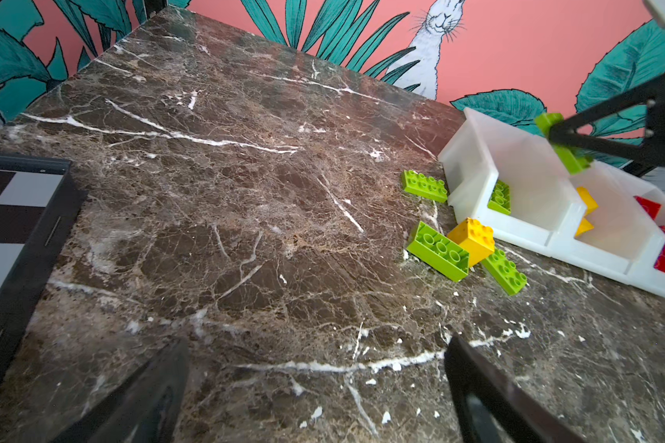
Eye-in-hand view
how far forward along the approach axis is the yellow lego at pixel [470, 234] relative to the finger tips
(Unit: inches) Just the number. 7.1
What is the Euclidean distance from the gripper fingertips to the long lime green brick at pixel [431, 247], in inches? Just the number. 9.4
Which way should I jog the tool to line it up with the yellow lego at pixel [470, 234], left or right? right
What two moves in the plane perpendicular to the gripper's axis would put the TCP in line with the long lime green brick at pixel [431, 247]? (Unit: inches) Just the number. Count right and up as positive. (5.3, -3.4)
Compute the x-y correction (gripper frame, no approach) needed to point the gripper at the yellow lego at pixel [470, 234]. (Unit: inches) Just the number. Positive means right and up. (7.0, -2.9)
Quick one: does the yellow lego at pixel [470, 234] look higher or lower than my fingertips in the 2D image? higher
